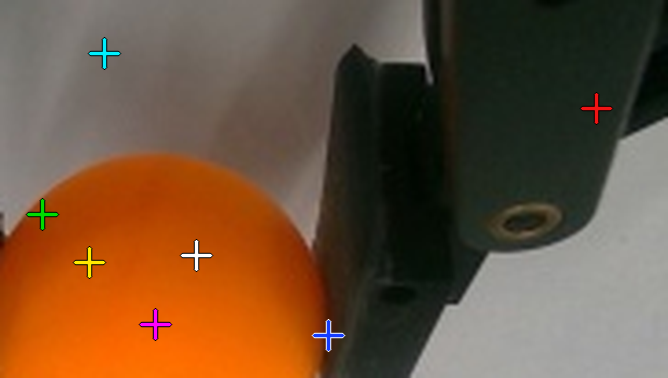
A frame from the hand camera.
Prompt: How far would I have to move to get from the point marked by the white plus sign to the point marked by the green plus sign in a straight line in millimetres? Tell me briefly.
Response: It comes to 20 millimetres.

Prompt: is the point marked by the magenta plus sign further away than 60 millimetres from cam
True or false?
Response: True.

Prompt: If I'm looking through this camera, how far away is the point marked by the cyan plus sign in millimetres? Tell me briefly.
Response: It's 126 millimetres away.

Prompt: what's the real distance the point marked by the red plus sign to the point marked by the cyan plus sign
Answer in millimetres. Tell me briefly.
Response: Best guess: 84 millimetres.

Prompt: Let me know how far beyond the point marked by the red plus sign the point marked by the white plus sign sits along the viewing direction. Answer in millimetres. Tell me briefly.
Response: It's 22 millimetres farther away.

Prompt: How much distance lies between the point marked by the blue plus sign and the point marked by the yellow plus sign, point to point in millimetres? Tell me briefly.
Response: About 33 millimetres.

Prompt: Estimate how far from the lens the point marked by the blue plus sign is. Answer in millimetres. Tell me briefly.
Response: 102 millimetres, roughly.

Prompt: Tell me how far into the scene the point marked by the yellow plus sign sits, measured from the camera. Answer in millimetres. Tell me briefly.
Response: Maybe 85 millimetres.

